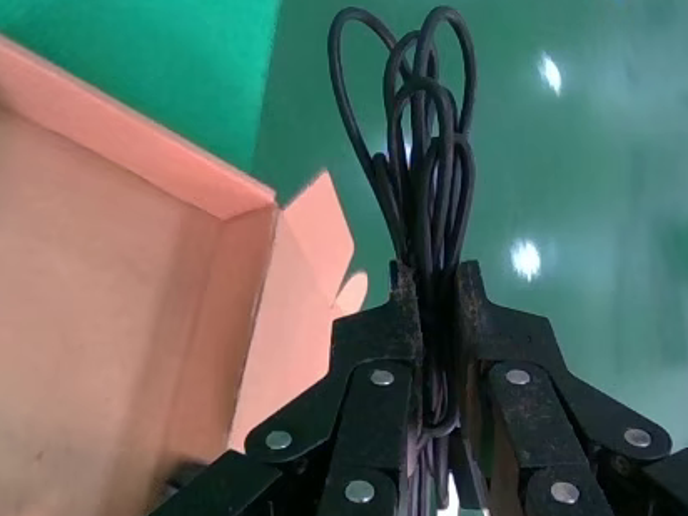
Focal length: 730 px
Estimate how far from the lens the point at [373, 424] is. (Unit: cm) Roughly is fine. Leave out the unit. 10
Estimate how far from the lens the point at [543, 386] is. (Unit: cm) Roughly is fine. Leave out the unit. 11
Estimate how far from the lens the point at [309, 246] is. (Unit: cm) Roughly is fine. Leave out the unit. 48
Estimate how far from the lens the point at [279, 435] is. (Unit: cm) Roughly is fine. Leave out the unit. 10
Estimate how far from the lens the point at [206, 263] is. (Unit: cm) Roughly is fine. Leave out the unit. 44
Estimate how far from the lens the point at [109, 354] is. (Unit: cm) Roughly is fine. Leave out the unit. 39
